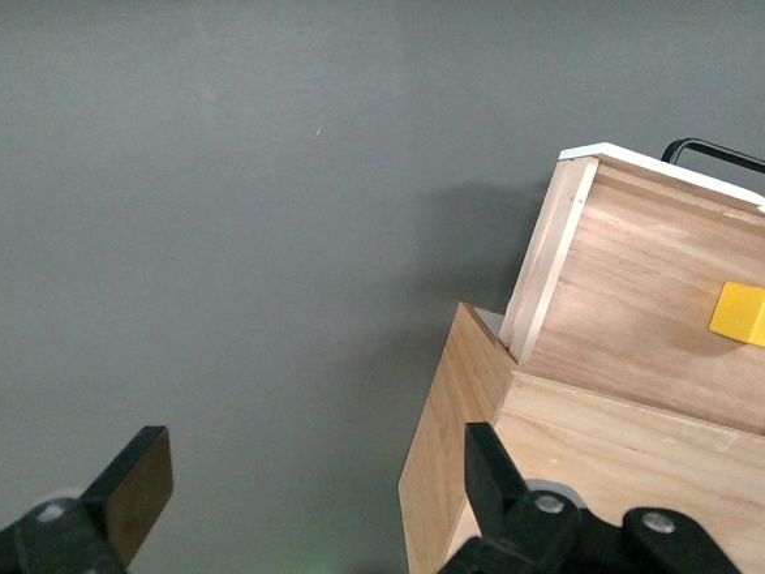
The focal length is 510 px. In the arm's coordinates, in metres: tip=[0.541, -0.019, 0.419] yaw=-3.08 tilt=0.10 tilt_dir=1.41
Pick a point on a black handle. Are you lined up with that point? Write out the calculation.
Black handle: at (703, 146)
Where the gripper would land: (351, 251)
Error right in the image ≈ 0.306 m
Error up in the image ≈ 0.105 m
Image right, in the arm's axes = (cos(yaw), sin(yaw)) = (cos(-3.08), sin(-3.08)) = (-0.998, -0.062)
Image up, in the arm's axes = (-sin(yaw), cos(yaw)) = (0.062, -0.998)
Move = error right * image right + error up * image up = 0.306 * (-0.998, -0.062) + 0.105 * (0.062, -0.998) = (-0.299, -0.124) m
Goal = tip + move = (0.541, -0.019) + (-0.299, -0.124) = (0.242, -0.143) m
Distance to move = sqrt((-0.299)^2 + (-0.124)^2) = 0.324 m
Lined up (within 0.02 m)? 0.324 >= 0.02, so no
